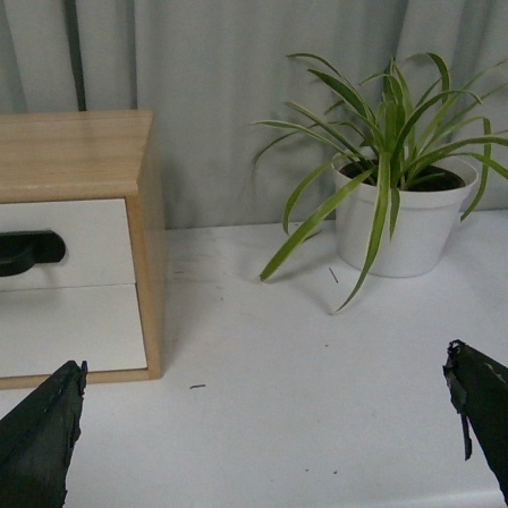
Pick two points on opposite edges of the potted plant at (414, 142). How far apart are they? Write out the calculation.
Real size ≈ 29.8 cm
Endpoints: (413, 56), (416, 274)
Size in pixels = √((416 - 413)² + (274 - 56)²) = 218 px
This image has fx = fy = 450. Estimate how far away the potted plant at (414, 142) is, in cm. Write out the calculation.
Depth = focal length · real size / size in pixels = 450 · 29.8 / 218 = 61.5 cm
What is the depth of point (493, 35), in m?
0.604
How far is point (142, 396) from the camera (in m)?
0.441
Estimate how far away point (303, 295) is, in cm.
58.2
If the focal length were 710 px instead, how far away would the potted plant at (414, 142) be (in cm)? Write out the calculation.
Depth = focal length · real size / size in pixels = 710 · 29.8 / 218 = 97.1 cm
